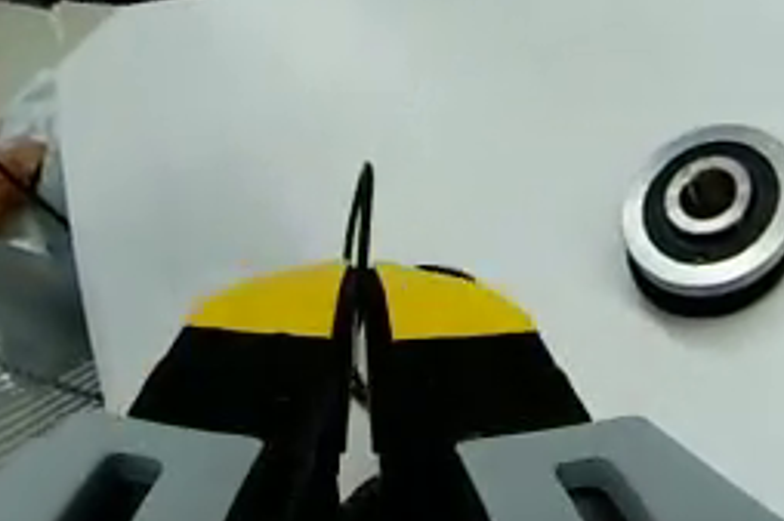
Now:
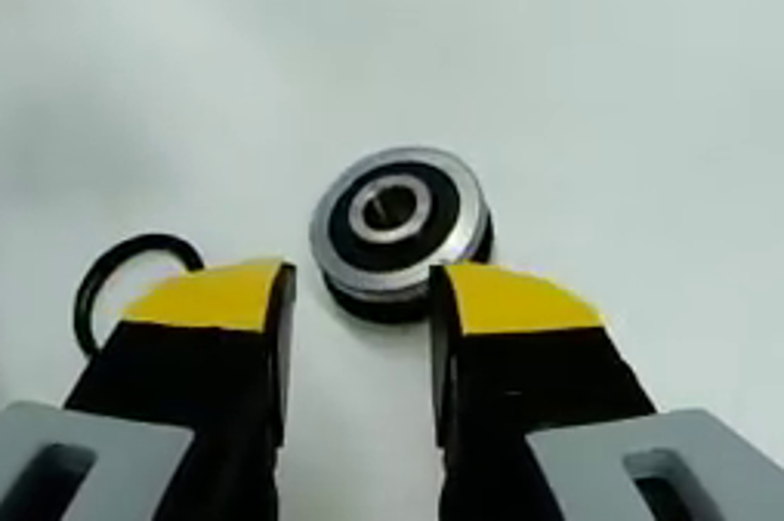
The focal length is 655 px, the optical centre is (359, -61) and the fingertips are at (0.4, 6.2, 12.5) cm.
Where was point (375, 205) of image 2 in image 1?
[689, 191]
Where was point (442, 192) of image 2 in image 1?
[760, 174]
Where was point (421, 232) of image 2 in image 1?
[743, 219]
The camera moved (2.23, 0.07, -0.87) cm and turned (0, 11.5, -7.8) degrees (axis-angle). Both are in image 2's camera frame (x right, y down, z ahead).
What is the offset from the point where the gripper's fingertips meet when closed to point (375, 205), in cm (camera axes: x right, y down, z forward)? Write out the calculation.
Match in image 1: (689, 191)
Lens distortion: too large to triangulate
Depth ≈ 14.2 cm
Right of the camera ≈ 0.4 cm
Down from the camera ≈ 6.1 cm
Offset = (right, down, depth) - fingertips = (0.4, 6.1, 14.2) - (0.4, 6.2, 12.5) = (0.0, -0.1, 1.7) cm
Would the fingertips close on that exact spot? no
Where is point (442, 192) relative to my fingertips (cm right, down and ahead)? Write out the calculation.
Match in image 1: (760, 174)
Lens distortion: too large to triangulate
Depth ≈ 13.8 cm
Right of the camera ≈ 1.9 cm
Down from the camera ≈ 5.7 cm
Offset = (right, down, depth) - fingertips = (1.9, 5.7, 13.8) - (0.4, 6.2, 12.5) = (1.5, -0.5, 1.3) cm
Would the fingertips close on that exact spot? maybe
